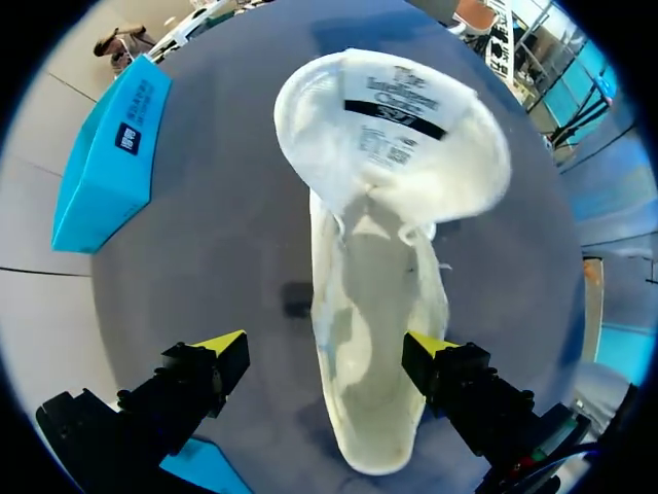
- depth of the spot at (270,211): 8.9 inches
- depth of the spot at (506,290): 7.1 inches
- depth of the spot at (163,156): 10.5 inches
- depth of the spot at (210,108): 10.3 inches
- depth of the spot at (316,365): 8.0 inches
- depth of the spot at (277,260): 8.7 inches
- depth to the spot at (178,247): 9.5 inches
